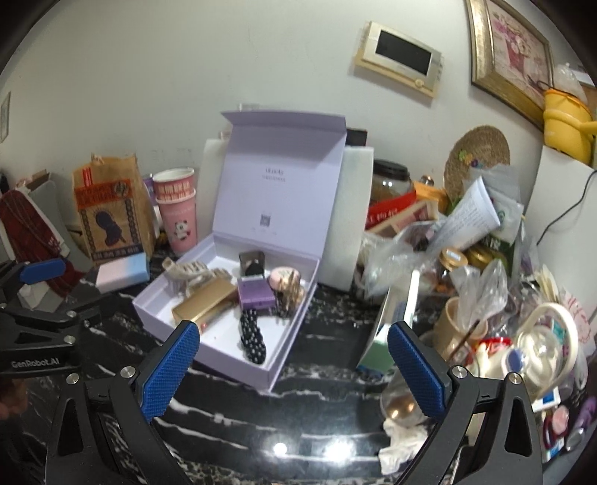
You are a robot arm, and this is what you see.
Distance, the pink-and-blue power bank near <121, 270> to the purple box near <256, 291>? A rough figure will do. Spell it out. -> twenty-eight centimetres
Distance of point <215, 379> from the lens? A rough figure will do. Spell it out. -> twenty-five centimetres
i need the depth for the purple box near <256, 291>
A rough figure will do. Spell it out. -> thirty-five centimetres
Pick the farther one: point <446, 295> or point <234, 154>. -> point <234, 154>
